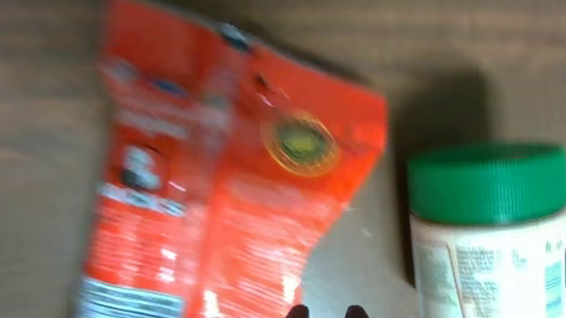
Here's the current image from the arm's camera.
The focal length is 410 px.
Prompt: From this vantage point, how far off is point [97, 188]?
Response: Roughly 0.18 meters.

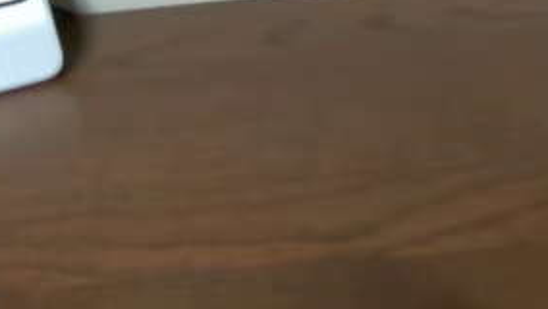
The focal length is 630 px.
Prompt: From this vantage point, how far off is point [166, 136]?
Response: Roughly 0.42 meters.

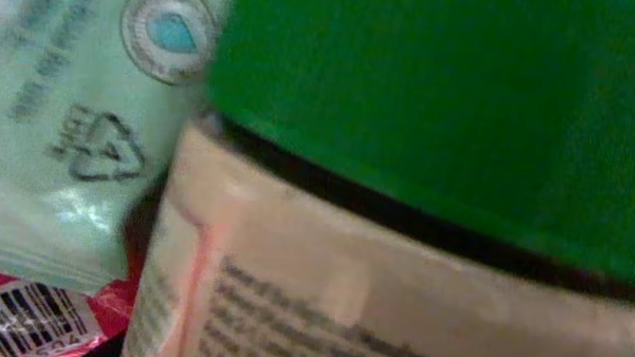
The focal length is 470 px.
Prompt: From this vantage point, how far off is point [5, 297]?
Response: Roughly 0.10 meters.

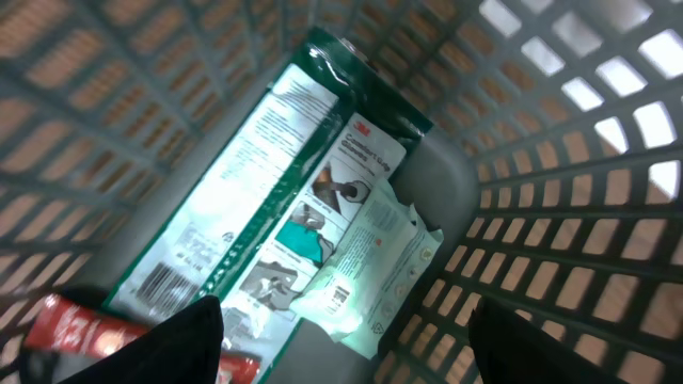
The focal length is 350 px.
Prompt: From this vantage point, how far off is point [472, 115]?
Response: Roughly 0.28 meters.

